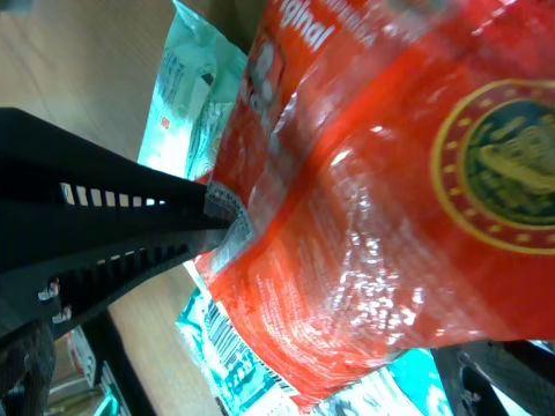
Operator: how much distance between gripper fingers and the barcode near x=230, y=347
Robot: Around 4.2 inches, I'd say.
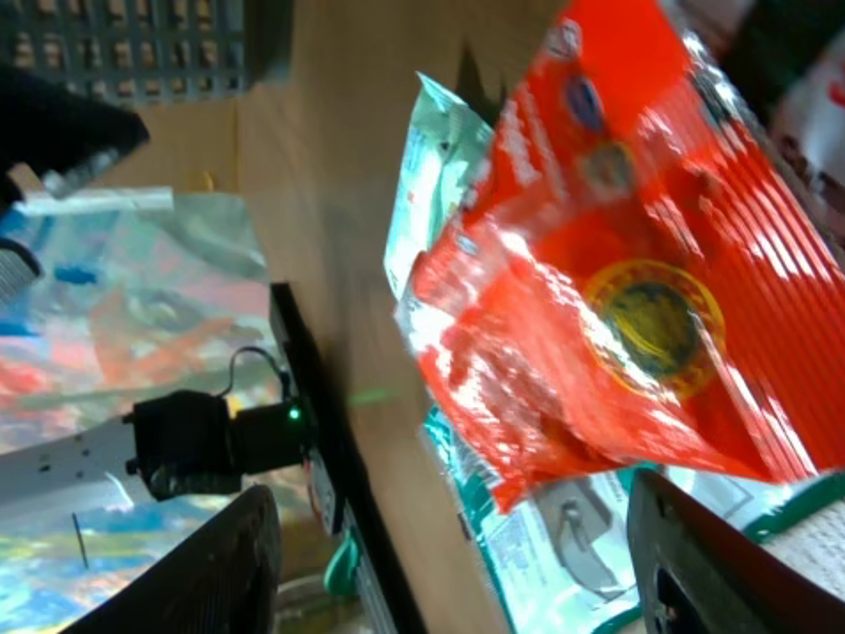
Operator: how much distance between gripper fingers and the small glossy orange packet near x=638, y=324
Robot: Around 2.2 inches, I'd say.
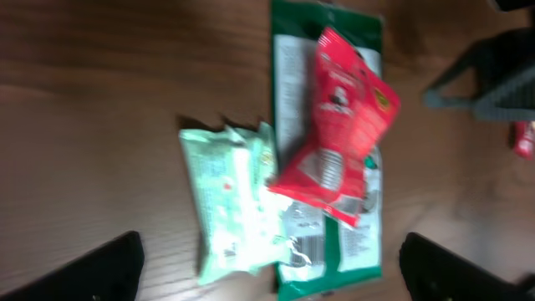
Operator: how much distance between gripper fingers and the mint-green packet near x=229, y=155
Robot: Around 5.3 inches, I'd say.
